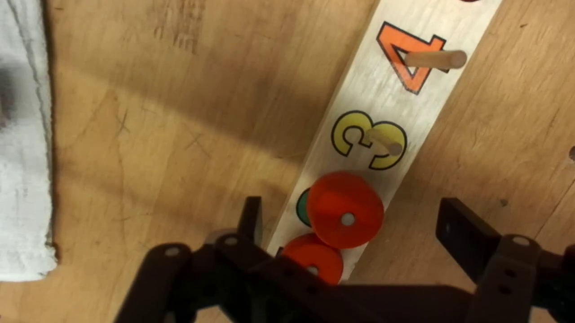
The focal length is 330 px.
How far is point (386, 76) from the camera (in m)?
0.164
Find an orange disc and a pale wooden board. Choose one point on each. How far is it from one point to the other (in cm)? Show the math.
Orange disc: at (344, 202), depth ≈ 16.1 cm
Pale wooden board: at (372, 93), depth ≈ 16.7 cm
Difference in the image plane ≈ 5.7 cm
Depth difference = 16.7 - 16.1 = 0.6 cm
Straight-line distance = sqrt(difference in the image plane^2 + depth difference^2) = sqrt(5.7^2 + 0.6^2) = 5.7 cm
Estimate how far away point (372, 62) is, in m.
0.162
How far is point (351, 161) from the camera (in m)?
0.176
